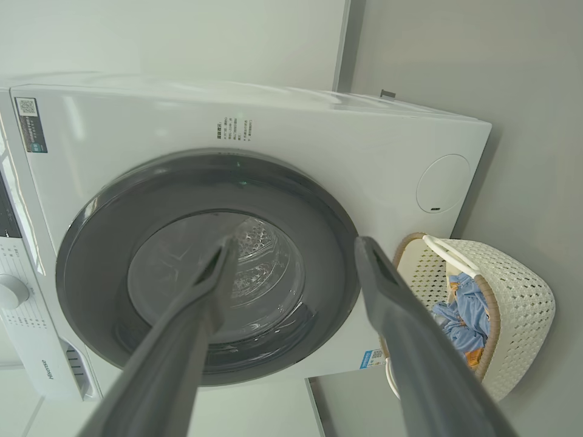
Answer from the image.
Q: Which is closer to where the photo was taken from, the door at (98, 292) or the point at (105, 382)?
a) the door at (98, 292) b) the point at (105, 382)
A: a
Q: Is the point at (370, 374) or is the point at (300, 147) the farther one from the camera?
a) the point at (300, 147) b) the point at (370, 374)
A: b
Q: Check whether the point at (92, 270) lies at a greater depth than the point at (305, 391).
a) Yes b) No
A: b
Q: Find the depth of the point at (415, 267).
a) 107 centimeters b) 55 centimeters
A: b
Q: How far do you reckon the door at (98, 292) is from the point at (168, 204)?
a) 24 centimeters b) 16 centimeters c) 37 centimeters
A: b
